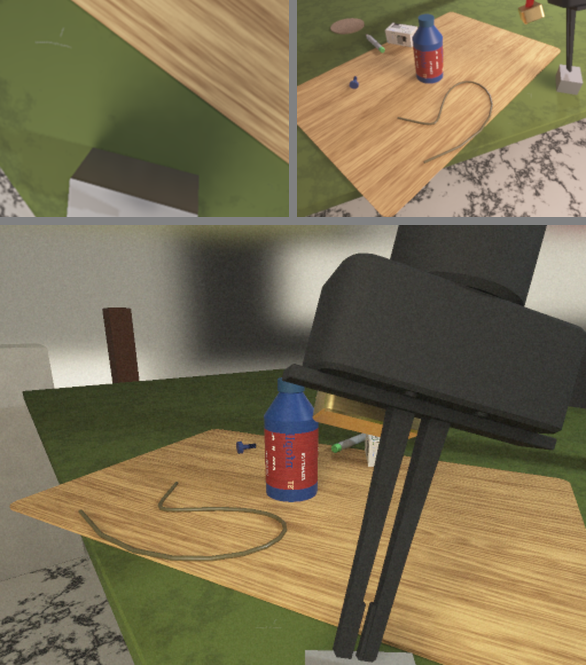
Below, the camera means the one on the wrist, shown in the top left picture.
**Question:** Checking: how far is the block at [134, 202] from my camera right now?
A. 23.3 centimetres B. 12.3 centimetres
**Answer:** B.

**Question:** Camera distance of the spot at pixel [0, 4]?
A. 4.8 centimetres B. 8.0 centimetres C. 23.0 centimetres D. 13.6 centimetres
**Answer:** D.

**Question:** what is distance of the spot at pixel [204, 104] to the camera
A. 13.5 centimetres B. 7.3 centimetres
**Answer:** A.

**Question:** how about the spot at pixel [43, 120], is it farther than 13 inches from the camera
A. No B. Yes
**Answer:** A.

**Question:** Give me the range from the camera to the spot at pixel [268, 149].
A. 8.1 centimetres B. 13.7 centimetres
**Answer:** B.

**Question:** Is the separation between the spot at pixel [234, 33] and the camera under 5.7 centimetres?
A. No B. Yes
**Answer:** A.

